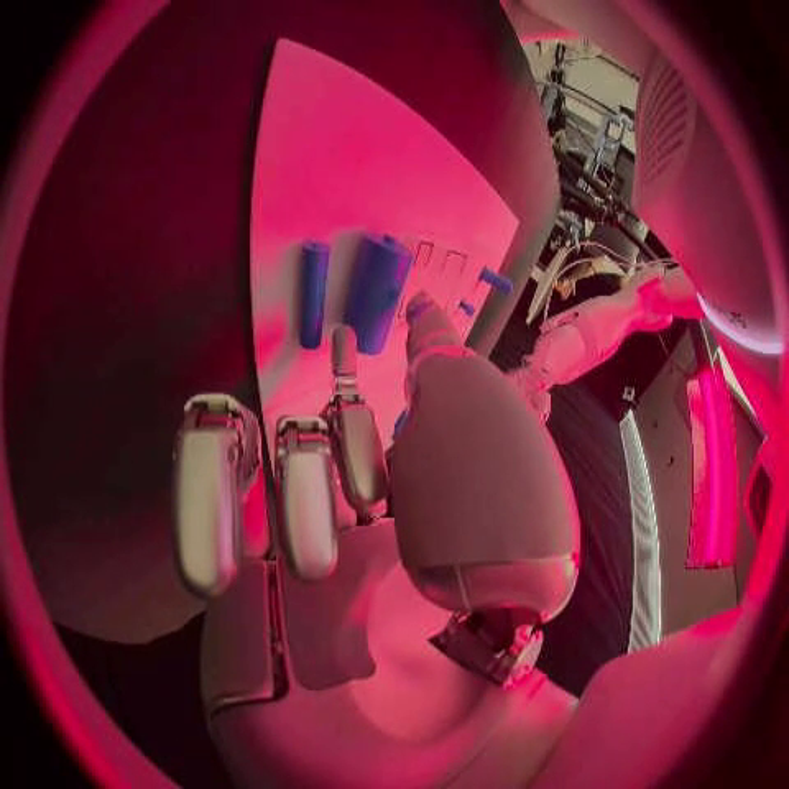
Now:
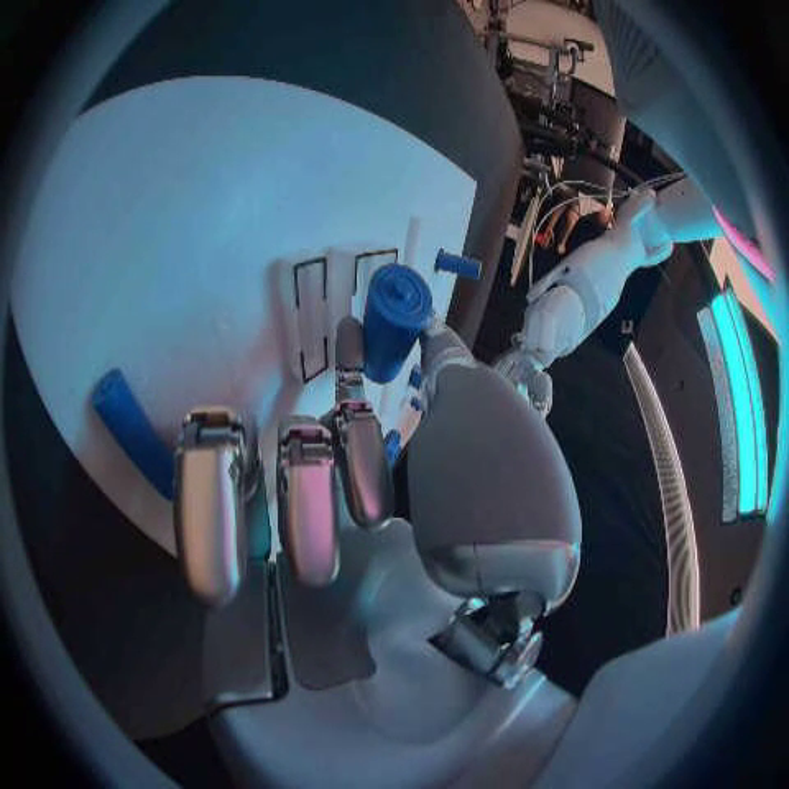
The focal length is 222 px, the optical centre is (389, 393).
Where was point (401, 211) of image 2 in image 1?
[470, 228]
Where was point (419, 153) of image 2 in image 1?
[488, 193]
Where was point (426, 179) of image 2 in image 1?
[488, 212]
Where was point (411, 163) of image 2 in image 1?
[482, 198]
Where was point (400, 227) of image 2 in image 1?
[466, 239]
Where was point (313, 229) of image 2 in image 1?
[427, 219]
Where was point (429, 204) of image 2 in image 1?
[486, 230]
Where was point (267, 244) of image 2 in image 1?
[407, 215]
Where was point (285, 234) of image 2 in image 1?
[415, 214]
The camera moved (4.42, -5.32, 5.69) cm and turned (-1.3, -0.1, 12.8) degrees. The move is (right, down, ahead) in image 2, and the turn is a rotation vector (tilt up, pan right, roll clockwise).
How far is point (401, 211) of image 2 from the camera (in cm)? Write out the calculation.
Same point in image 1: (470, 228)
Lens distortion: too large to triangulate
Estimated depth ~ 14.6 cm
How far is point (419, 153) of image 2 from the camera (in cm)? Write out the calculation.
Same point in image 1: (488, 193)
Lens distortion: too large to triangulate
Estimated depth ~ 13.2 cm
